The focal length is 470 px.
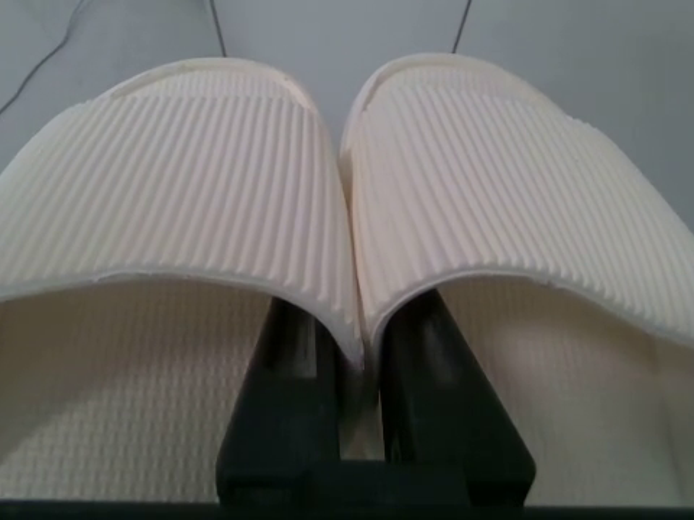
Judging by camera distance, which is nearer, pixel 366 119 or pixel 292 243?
pixel 292 243

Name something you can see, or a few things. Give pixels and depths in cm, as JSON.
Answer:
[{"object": "white slippers", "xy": [217, 188], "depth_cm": 10.9}]

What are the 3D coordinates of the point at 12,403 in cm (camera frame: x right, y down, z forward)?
(-9.0, 3.9, 11.9)

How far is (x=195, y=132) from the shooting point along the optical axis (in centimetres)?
12.0

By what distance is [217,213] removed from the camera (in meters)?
0.102

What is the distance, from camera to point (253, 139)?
4.96 inches

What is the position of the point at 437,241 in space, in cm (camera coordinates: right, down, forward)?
(1.8, -0.4, 9.8)

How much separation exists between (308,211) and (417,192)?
0.026 metres

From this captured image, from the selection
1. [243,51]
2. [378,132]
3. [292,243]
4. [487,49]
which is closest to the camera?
[292,243]

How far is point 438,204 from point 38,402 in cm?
11.2

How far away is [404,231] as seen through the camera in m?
0.105

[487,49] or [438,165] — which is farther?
[487,49]

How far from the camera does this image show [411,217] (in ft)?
0.354

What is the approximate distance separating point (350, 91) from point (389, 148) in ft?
0.988

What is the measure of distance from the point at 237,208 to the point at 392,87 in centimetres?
8.1

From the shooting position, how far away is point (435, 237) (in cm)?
9.9

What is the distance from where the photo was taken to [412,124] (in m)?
0.138

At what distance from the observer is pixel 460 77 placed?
0.170m
